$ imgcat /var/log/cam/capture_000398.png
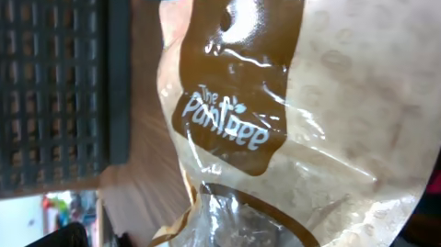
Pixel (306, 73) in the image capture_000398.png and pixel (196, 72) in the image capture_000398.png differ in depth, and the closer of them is pixel (306, 73) in the image capture_000398.png.
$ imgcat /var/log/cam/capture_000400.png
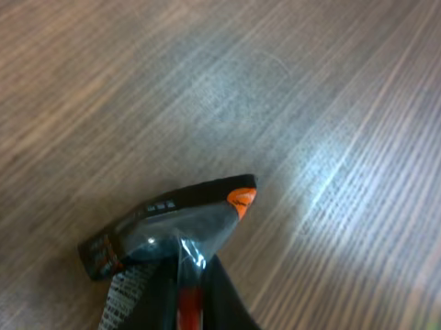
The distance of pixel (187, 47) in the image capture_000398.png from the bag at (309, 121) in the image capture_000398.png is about 7cm.
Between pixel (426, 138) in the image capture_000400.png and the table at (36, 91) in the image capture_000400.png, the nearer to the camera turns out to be the table at (36, 91) in the image capture_000400.png.
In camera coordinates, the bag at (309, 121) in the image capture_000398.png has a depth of 9cm.
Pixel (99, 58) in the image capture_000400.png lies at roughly 13cm from the camera.
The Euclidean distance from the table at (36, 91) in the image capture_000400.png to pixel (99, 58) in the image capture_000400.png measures 3cm.
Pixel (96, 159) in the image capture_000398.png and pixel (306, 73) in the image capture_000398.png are 42cm apart.
